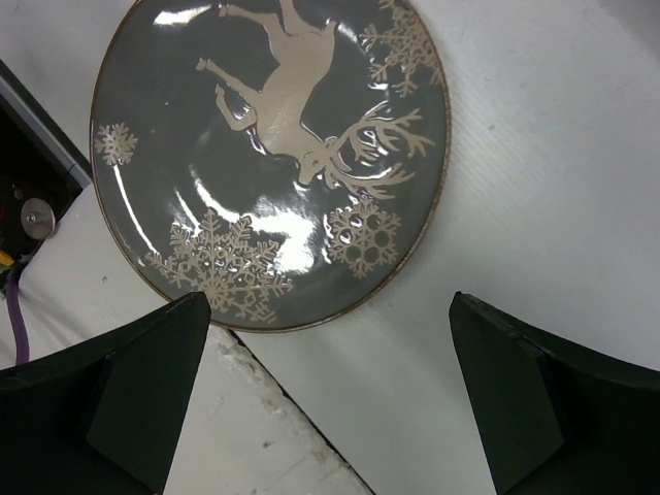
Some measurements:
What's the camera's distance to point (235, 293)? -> I'd say 24.1 centimetres.
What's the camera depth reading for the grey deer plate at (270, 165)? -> The depth is 23.6 centimetres.
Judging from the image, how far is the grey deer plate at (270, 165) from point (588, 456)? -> Around 20.2 centimetres, point to point.
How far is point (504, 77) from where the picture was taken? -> About 20.5 centimetres from the camera.
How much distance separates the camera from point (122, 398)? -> I'd say 9.0 centimetres.
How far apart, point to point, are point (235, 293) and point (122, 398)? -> That's roughly 15.1 centimetres.
